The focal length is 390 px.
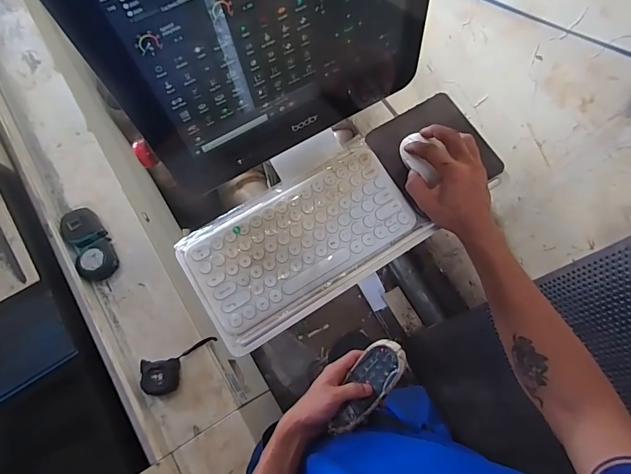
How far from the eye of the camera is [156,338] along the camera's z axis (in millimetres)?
807

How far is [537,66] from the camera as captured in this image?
2.331 feet

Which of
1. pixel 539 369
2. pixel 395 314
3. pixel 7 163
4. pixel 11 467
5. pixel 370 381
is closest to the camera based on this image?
pixel 539 369

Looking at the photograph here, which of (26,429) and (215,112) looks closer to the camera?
(215,112)

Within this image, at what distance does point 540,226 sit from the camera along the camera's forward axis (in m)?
0.90

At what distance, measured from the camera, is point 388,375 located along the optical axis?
1.741 ft

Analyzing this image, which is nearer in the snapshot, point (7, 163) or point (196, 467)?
point (196, 467)

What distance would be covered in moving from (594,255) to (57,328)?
1.07m

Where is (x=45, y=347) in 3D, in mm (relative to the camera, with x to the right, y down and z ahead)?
(-529, 219, 758)

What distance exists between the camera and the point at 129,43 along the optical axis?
29.7cm

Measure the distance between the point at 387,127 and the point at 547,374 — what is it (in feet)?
1.22

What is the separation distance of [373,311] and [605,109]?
3.629 feet

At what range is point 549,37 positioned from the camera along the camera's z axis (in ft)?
2.17

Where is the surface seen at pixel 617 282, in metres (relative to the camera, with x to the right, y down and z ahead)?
(0.567, 0.087, 0.717)

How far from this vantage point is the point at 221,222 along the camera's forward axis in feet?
1.67

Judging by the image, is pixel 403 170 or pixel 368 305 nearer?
pixel 403 170

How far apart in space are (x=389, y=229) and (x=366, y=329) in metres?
1.14

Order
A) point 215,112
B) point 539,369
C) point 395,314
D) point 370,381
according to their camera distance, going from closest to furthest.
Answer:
1. point 215,112
2. point 539,369
3. point 370,381
4. point 395,314

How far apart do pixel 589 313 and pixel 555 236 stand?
185mm

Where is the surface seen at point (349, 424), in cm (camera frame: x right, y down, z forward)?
(4.7, 25.9, 52.6)

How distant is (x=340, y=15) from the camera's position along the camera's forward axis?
0.38 m

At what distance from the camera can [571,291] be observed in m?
0.80

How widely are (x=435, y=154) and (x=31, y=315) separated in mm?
809
